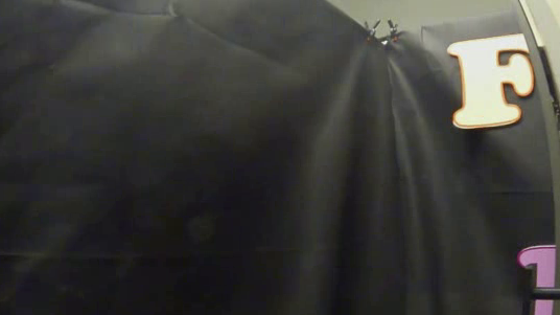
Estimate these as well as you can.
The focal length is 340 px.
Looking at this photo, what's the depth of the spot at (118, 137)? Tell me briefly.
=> The spot at (118, 137) appears at a camera distance of 380 mm.
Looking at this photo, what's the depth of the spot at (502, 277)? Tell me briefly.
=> The spot at (502, 277) appears at a camera distance of 603 mm.
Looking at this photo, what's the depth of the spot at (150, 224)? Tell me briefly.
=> The spot at (150, 224) appears at a camera distance of 390 mm.
